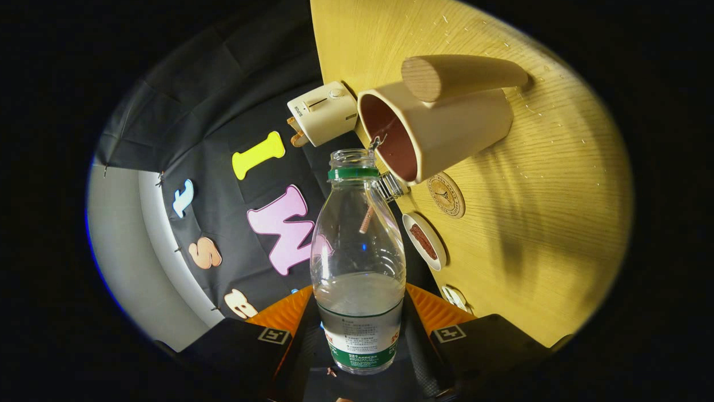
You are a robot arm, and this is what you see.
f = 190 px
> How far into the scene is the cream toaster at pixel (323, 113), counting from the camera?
It's roughly 38.2 centimetres from the lens.
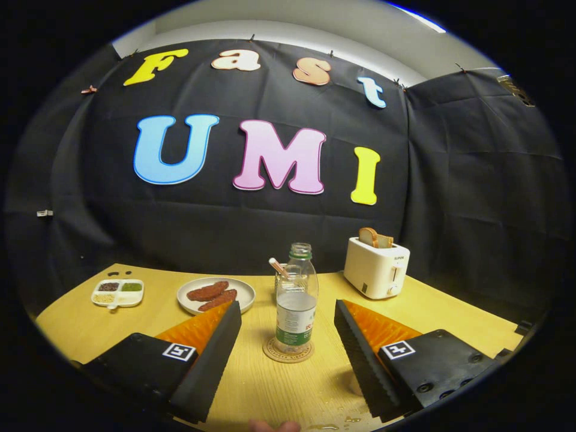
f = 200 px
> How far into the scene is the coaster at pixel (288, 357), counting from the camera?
It's roughly 23.5 centimetres from the lens.
